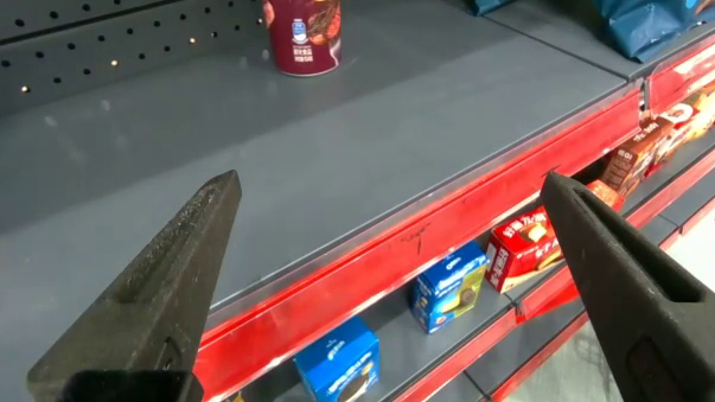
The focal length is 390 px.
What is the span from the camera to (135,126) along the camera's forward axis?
0.988 feet

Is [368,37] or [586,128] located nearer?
[586,128]

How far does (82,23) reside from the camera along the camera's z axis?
1.042ft

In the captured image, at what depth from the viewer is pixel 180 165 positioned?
268mm

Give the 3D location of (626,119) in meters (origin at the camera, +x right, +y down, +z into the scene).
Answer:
(0.218, -0.066, 0.315)

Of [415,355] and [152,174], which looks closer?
[152,174]

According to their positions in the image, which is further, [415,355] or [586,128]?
[415,355]

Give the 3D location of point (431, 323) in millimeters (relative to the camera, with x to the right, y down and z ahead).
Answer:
(110, 183, 582)

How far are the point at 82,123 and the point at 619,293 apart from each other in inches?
14.17

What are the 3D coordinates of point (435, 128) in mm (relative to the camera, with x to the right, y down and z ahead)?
(58, -53, 291)

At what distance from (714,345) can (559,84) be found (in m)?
0.309

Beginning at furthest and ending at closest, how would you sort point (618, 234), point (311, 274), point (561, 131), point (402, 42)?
point (402, 42) > point (561, 131) > point (311, 274) > point (618, 234)

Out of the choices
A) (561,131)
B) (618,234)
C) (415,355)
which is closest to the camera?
(618,234)

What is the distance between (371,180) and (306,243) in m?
0.062

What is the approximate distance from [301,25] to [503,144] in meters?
0.180

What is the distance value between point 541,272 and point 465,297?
0.168m

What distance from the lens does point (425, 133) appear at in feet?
0.940

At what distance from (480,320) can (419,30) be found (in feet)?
1.446

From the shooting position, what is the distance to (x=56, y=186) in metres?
0.259

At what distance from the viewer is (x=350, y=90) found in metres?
0.324

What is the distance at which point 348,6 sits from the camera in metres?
0.425

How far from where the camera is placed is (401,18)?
0.414 metres

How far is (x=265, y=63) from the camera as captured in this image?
0.354 m
